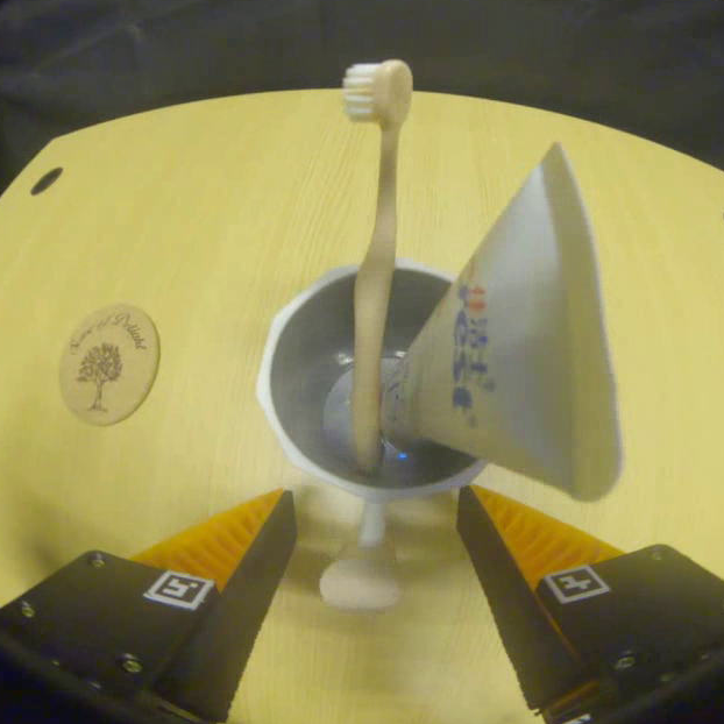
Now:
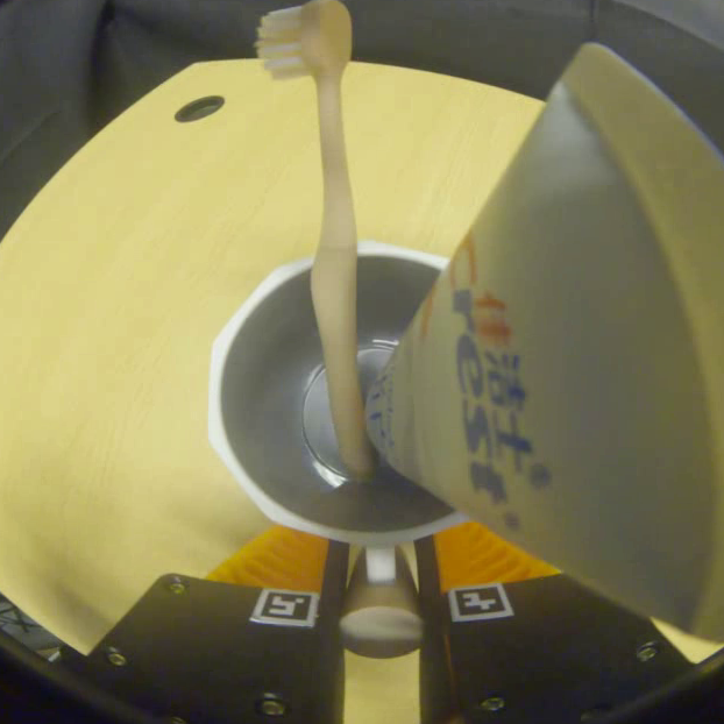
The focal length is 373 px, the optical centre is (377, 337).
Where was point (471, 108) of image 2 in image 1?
[225, 118]
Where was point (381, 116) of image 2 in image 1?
[153, 150]
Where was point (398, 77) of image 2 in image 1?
[179, 113]
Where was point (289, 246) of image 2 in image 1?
[80, 258]
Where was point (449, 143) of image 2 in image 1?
[194, 153]
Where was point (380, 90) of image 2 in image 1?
[161, 129]
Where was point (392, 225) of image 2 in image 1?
[138, 225]
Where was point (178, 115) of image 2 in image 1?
[37, 189]
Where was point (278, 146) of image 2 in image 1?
[86, 194]
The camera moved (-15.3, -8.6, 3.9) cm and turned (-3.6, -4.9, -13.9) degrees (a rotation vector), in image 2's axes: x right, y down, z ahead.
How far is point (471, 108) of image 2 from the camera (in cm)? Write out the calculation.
In image 1: (225, 118)
Lens distortion: too large to triangulate
Estimated depth ≈ 27.1 cm
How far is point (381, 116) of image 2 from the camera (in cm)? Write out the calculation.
In image 1: (153, 150)
Lens distortion: too large to triangulate
Estimated depth ≈ 25.9 cm
